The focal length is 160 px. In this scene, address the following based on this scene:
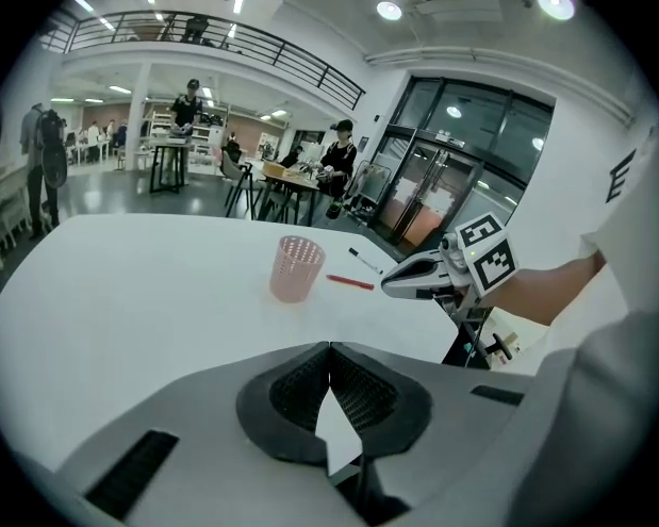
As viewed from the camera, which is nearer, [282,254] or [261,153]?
[282,254]

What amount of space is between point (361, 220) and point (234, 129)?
4.881 meters

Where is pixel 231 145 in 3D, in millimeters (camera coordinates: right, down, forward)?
(-2345, -2839, 2974)

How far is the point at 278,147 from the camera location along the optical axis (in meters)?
4.536

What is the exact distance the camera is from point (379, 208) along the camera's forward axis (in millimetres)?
3798

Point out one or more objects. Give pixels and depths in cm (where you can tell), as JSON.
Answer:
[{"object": "black-and-white marker", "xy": [365, 262], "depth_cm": 57.5}, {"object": "red pen", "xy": [350, 281], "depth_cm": 43.6}, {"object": "pink mesh pen holder", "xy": [296, 269]}]

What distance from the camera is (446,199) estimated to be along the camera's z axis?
2698 millimetres

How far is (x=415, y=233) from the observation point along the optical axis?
3.253 metres

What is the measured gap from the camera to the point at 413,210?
3.233m

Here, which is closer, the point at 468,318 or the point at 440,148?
the point at 468,318

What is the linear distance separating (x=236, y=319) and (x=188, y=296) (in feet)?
0.306

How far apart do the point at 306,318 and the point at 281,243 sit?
0.144 meters

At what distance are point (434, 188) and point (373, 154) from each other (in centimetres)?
197.6

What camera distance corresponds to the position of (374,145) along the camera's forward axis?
362.1cm

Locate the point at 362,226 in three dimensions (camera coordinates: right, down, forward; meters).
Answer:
(0.848, -0.958, 4.023)

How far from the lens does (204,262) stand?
282mm

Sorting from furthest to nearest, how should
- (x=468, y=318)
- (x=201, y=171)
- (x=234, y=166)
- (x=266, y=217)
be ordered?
(x=201, y=171)
(x=266, y=217)
(x=234, y=166)
(x=468, y=318)

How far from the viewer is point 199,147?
10.191ft
